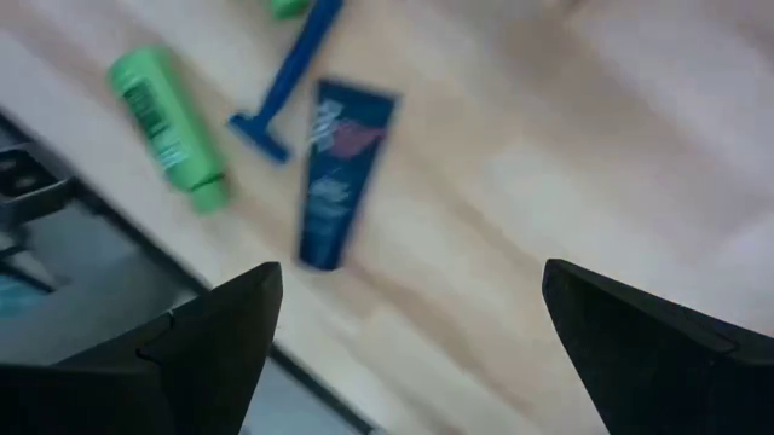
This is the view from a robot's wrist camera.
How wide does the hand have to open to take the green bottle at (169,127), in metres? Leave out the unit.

0.035

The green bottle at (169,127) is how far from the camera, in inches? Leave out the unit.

8.9

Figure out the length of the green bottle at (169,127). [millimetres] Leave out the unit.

98

